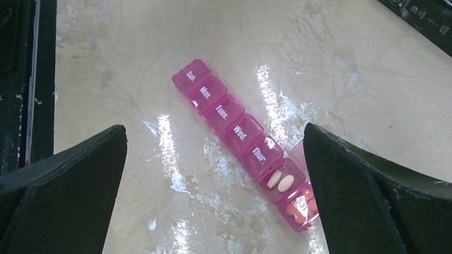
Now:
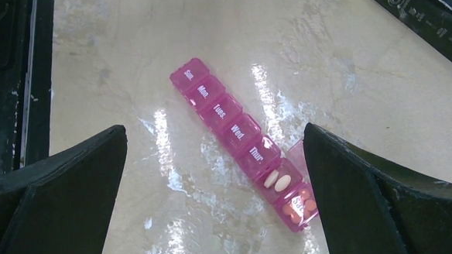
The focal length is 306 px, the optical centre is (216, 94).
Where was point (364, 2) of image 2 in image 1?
[365, 1]
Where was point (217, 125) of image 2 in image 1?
[219, 126]
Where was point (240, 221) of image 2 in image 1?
[243, 222]
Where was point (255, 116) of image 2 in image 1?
[258, 116]
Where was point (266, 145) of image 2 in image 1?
[269, 146]
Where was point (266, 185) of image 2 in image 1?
[269, 185]
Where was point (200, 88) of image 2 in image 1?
[202, 89]
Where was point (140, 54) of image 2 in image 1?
[142, 56]
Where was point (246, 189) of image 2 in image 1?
[249, 189]
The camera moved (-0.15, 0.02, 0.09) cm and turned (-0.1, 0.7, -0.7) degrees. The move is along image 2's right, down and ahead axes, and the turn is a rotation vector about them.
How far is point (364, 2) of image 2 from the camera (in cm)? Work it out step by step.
Match in image 1: (365, 1)
Lens distortion: small
Without the rotation = (365, 1) rotated by (0.1, -0.7, 0.7) degrees = (362, 3)
Parallax in x = 362 - 364 = -2 px, too small to triangulate
Estimated depth ~ 35.9 cm
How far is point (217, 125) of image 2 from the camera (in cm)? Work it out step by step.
Match in image 1: (219, 126)
Lens distortion: small
Without the rotation = (219, 126) rotated by (0.1, -0.7, 0.7) degrees = (215, 125)
Parallax in x = 215 - 217 = -2 px, too small to triangulate
Estimated depth ~ 30.2 cm
